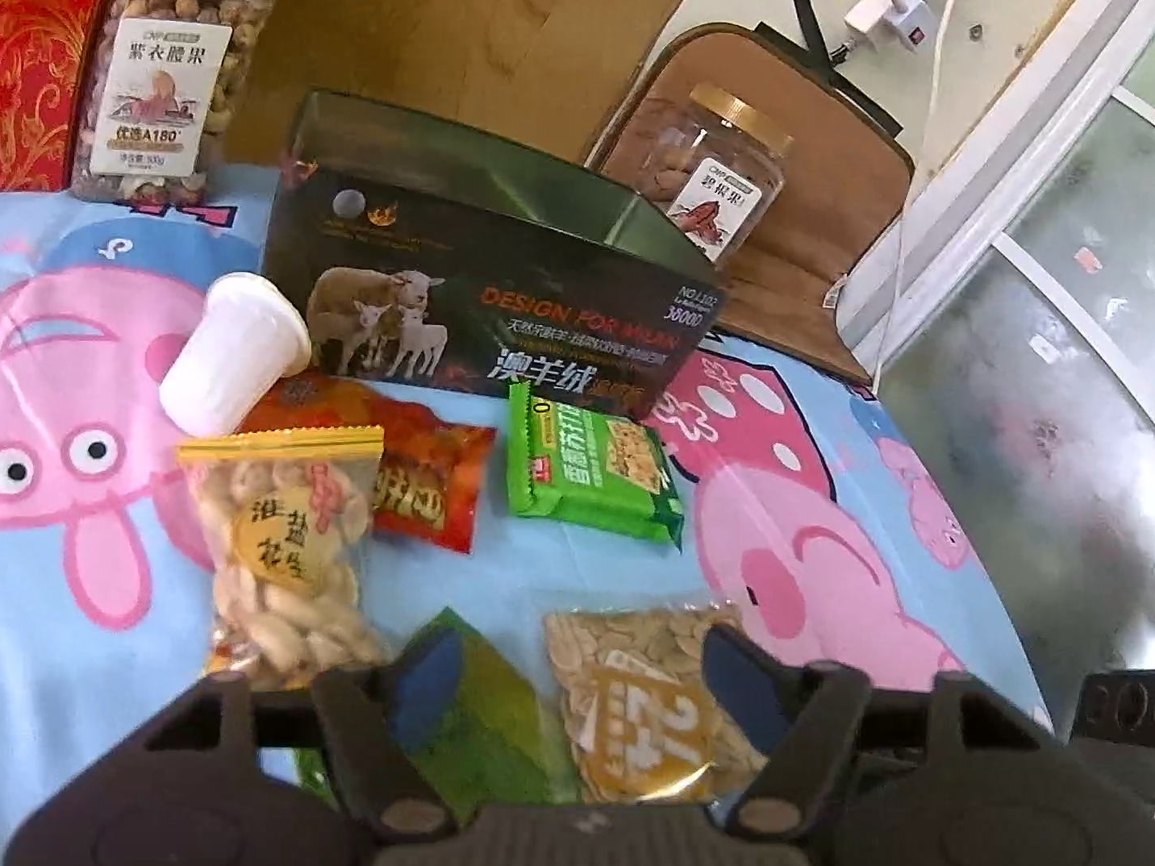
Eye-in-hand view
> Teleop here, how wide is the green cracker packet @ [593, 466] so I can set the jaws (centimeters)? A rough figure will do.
It measures about 7 centimeters.
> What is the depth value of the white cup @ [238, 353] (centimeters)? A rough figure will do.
Roughly 16 centimeters from the viewpoint.
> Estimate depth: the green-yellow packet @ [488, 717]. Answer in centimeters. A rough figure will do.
It's about 16 centimeters away.
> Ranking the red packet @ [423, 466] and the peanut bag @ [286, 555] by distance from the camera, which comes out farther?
The red packet is farther.
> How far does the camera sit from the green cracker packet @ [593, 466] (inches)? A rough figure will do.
Depth: 9 inches.
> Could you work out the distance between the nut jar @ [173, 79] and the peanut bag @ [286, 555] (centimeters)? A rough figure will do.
I get 26 centimeters.
